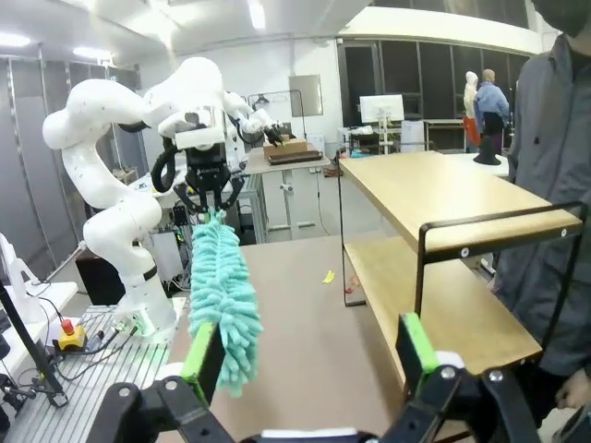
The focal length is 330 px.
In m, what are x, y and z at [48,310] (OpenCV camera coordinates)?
(-0.810, 0.267, 0.855)

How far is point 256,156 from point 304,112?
3676 millimetres

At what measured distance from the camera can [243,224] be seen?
320.2 centimetres

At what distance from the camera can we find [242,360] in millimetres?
267

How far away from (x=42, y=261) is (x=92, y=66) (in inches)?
112.46

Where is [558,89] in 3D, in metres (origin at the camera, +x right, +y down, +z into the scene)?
(0.466, -0.247, 0.419)

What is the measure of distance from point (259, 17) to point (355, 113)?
9.210 ft

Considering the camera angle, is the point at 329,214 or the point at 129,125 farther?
the point at 329,214

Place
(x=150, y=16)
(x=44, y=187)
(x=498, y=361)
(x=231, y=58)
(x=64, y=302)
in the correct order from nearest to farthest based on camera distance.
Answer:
(x=498, y=361) → (x=64, y=302) → (x=44, y=187) → (x=150, y=16) → (x=231, y=58)

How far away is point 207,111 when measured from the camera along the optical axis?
0.552 m

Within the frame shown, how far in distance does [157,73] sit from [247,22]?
1883 mm

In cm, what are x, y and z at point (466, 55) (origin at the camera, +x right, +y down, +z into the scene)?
(357.5, -362.0, 565.0)

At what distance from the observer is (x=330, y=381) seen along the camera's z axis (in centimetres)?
54.6

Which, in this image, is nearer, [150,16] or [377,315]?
[377,315]

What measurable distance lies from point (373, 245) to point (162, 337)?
663 millimetres

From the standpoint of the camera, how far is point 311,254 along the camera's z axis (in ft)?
3.333

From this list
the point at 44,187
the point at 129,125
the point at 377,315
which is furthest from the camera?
the point at 44,187

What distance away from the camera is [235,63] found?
539.0 cm

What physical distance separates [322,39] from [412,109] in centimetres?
230.3

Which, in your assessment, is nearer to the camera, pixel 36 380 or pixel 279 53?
pixel 36 380

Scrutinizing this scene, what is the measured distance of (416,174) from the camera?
45.7 centimetres

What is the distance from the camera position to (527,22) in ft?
16.137

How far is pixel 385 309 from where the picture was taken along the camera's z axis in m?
0.468
